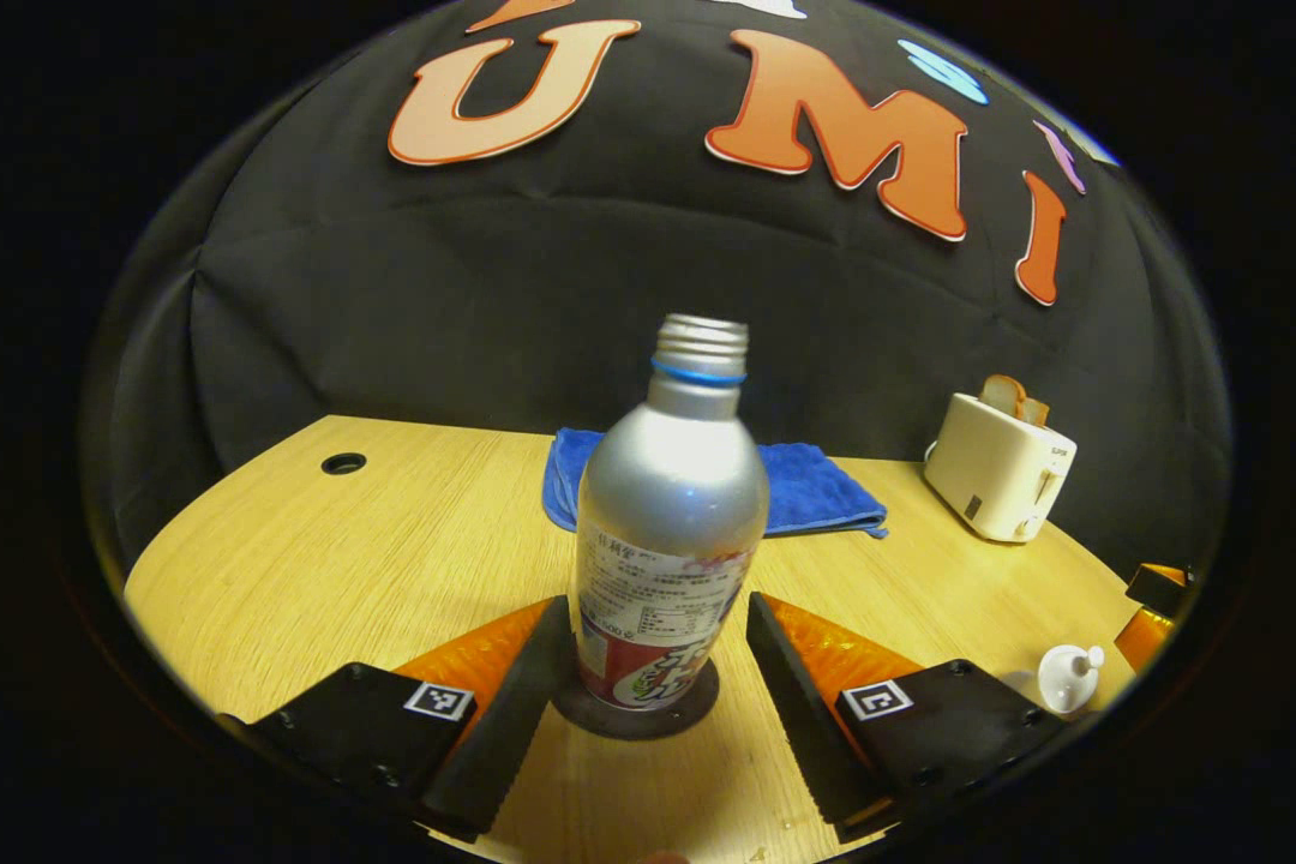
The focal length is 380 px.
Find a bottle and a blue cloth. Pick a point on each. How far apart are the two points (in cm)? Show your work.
Bottle: pixel (675, 481), depth ~ 8.6 cm
Blue cloth: pixel (819, 502), depth ~ 33.1 cm
Difference in the image plane ~ 15.9 cm
Depth difference = 33.1 - 8.6 = 24.5 cm
Straight-line distance = sqrt(difference in the image plane**2 + depth difference**2) = sqrt(15.9**2 + 24.5**2) = 29.2 cm
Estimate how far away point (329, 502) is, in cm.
23.3
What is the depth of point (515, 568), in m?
0.222
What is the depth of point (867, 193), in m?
0.297
